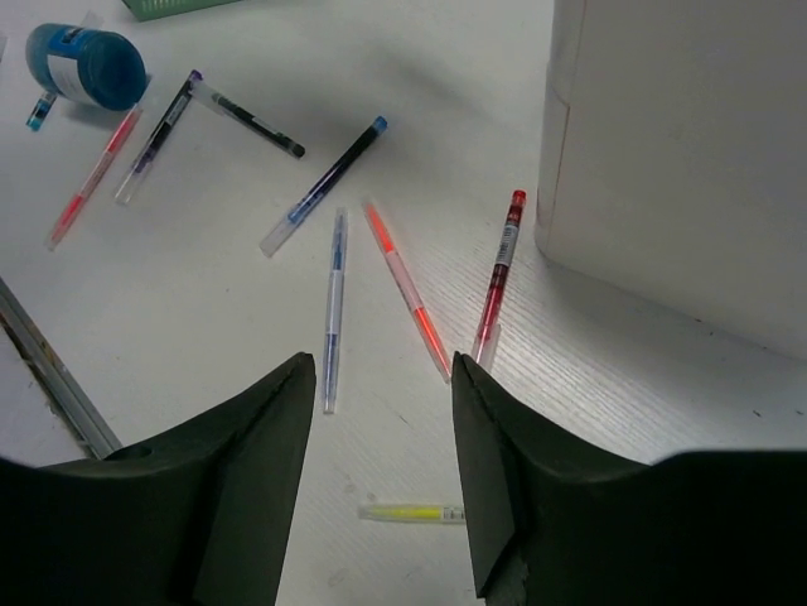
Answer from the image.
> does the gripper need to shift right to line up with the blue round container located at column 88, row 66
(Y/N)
N.
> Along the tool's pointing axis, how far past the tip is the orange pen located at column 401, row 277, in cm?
15.7
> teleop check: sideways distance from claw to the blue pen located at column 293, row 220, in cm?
8.2 to the left
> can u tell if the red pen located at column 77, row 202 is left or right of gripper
left
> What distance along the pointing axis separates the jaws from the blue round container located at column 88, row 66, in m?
0.341
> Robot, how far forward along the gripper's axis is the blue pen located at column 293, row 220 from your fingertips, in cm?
21.7
